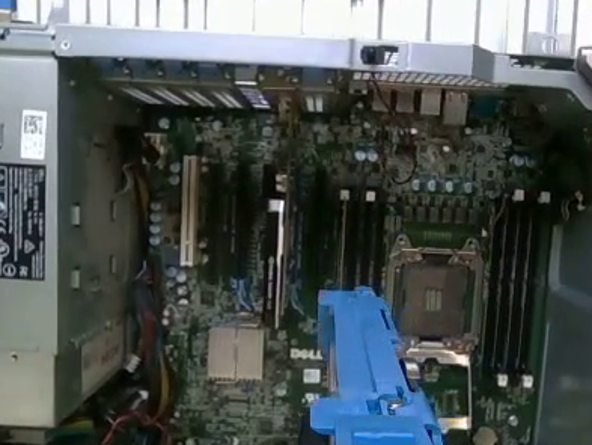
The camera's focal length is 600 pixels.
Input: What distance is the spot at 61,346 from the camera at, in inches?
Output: 13.7 in
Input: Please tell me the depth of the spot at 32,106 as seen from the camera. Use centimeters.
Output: 33.4 cm
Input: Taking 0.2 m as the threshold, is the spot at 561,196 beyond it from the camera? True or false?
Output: true
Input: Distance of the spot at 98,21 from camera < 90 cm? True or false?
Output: true
